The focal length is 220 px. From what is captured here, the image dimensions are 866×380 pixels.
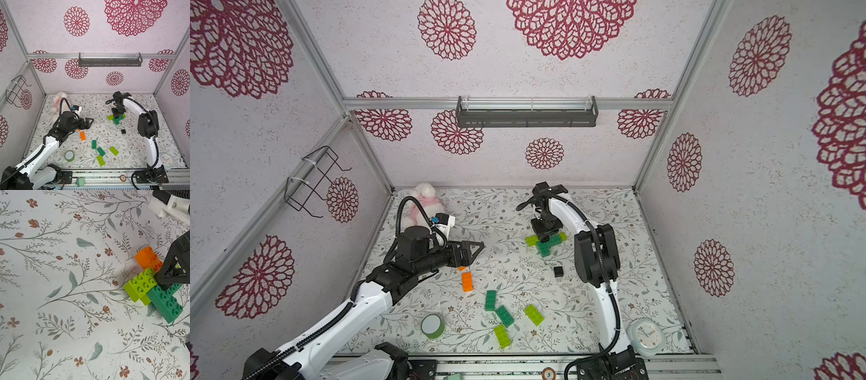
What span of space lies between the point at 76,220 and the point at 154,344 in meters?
0.248

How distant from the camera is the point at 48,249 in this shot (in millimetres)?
378

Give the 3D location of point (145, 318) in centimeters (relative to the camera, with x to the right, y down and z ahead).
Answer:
(8.8, 5.5, 37.9)

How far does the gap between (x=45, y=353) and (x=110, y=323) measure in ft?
0.326

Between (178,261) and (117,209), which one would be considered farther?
(117,209)

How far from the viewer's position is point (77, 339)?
32.5 centimetres

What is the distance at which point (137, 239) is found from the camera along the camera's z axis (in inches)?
18.40

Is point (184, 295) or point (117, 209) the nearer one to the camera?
point (184, 295)

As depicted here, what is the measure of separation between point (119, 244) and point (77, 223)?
81 millimetres

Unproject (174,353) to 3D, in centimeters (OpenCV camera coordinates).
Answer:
(13.6, 11.2, 36.5)

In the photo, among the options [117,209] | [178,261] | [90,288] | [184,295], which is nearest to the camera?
[178,261]

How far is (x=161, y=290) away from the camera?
0.372m

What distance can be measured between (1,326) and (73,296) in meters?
0.096

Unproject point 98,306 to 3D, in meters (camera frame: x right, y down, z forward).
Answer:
(0.008, 0.032, 0.359)

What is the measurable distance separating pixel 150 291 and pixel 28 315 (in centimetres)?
18.4

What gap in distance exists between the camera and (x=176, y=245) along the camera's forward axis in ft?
0.981

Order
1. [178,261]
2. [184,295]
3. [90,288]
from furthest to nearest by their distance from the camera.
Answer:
[184,295] > [90,288] > [178,261]

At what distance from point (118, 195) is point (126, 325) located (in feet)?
0.963

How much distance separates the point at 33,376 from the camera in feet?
0.944

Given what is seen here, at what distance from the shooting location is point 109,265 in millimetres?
406

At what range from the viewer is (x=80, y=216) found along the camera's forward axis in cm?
43.7

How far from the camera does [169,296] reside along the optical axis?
1.236ft

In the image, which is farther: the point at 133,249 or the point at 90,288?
the point at 133,249
